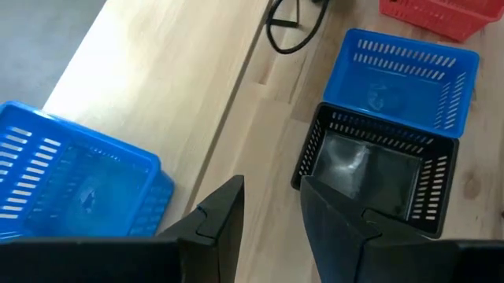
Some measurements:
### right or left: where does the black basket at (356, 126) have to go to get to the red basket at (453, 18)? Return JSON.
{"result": "right"}

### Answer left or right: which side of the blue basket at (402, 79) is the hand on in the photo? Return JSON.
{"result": "left"}

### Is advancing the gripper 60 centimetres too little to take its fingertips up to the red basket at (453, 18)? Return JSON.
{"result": false}

